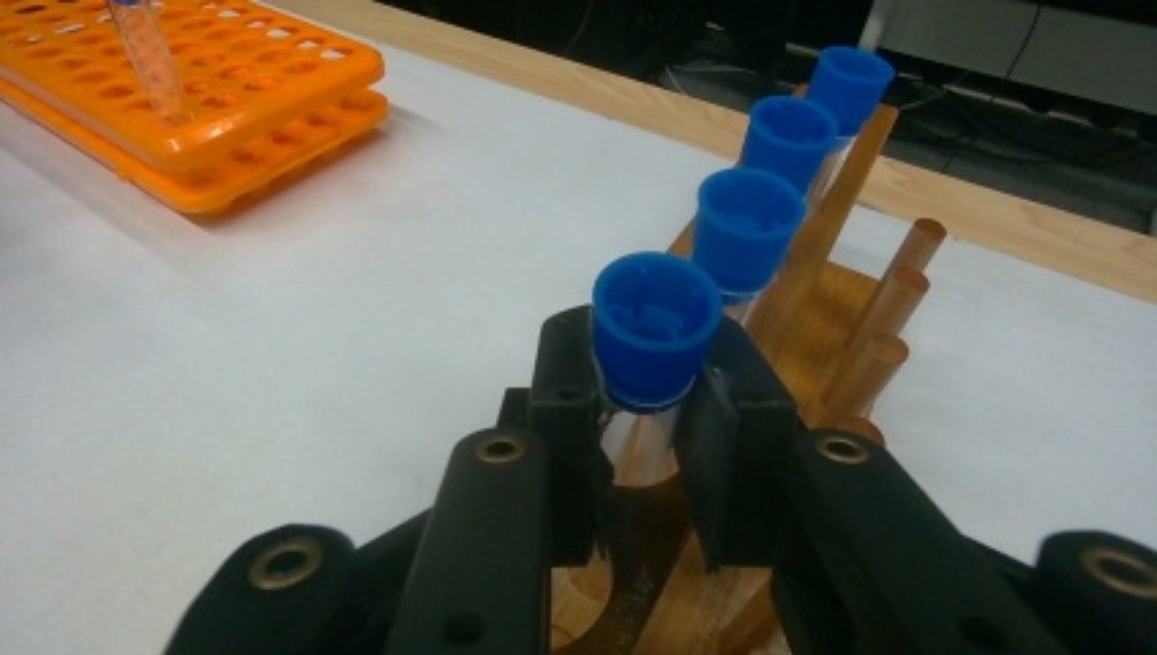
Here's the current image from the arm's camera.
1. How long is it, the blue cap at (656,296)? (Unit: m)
0.023m
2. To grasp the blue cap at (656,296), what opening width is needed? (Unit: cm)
1.6cm
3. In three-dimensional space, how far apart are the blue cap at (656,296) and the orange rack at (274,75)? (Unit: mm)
286mm
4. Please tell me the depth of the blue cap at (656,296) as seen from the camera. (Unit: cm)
8.4cm
